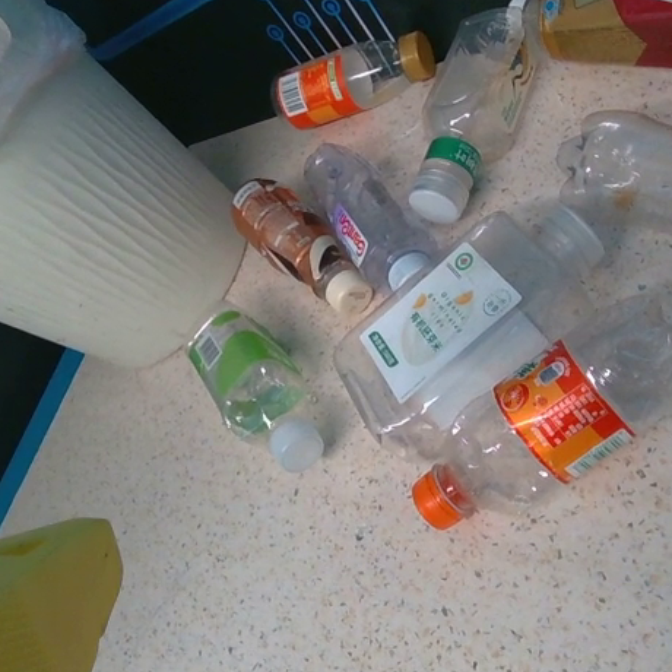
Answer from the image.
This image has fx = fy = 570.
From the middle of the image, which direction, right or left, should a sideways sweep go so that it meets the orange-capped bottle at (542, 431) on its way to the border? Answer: Right
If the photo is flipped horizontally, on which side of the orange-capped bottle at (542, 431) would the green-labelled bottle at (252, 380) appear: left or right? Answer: Right
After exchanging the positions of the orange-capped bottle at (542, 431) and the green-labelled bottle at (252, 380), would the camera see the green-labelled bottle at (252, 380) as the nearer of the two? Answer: Yes
